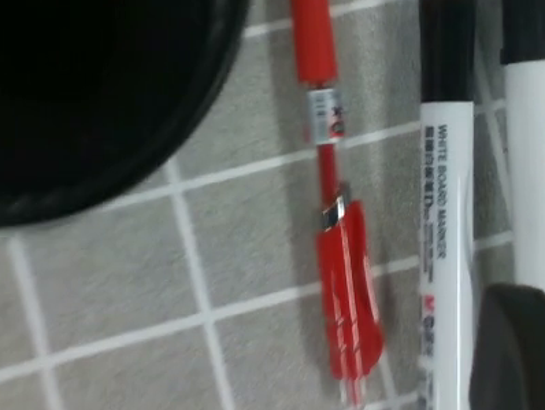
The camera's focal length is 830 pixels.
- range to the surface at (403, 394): 0.252 m
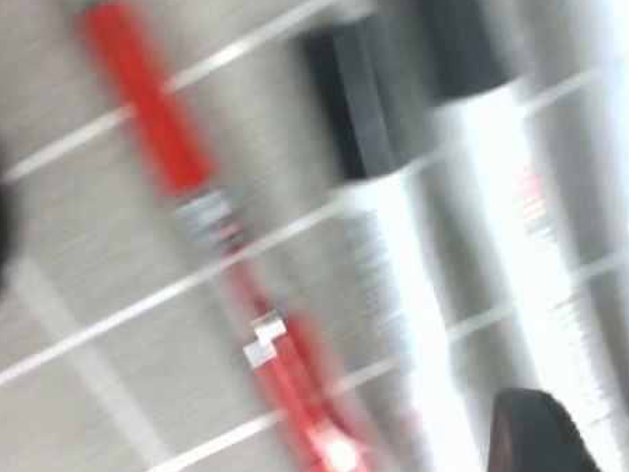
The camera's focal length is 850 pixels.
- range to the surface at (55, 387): 0.201 m
